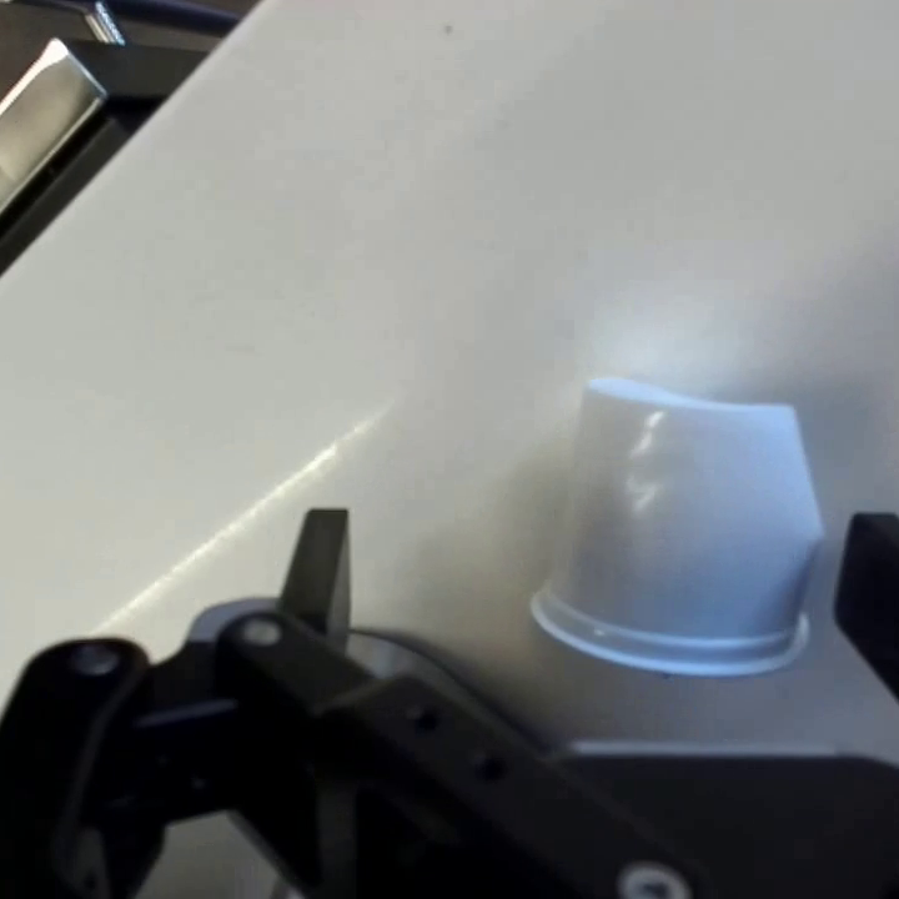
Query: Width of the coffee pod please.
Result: 0.045 meters
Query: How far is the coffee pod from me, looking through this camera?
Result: 0.164 meters
